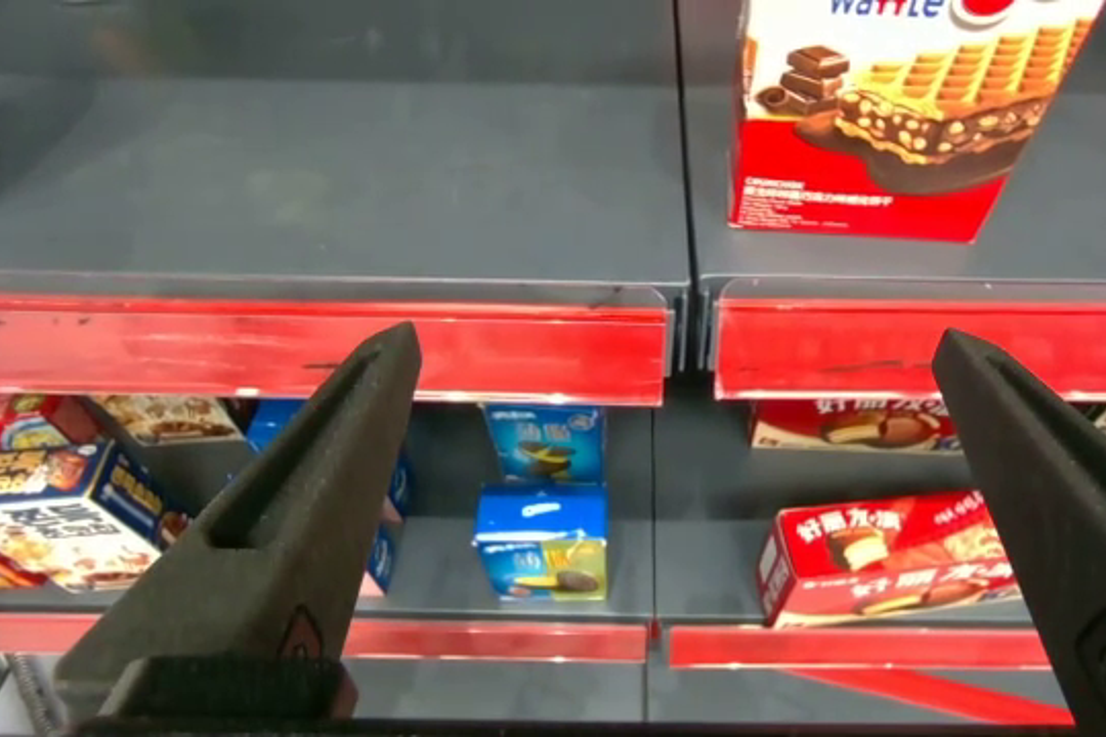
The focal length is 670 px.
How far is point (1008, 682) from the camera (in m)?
0.657
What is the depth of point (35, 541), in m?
0.508
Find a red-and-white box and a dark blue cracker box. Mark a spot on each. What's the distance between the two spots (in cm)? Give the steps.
Red-and-white box: at (898, 89), depth ≈ 21.2 cm
Dark blue cracker box: at (539, 533), depth ≈ 48.5 cm
Gap in the image plane ≈ 25.9 cm
Depth gap = 48.5 − 21.2 = 27.3 cm
Straight-line distance = √(gap in the image plane² + depth gap²) = √(25.9² + 27.3²) = 37.6 cm
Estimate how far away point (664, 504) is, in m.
0.630
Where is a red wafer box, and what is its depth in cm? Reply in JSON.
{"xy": [894, 555], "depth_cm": 49.1}
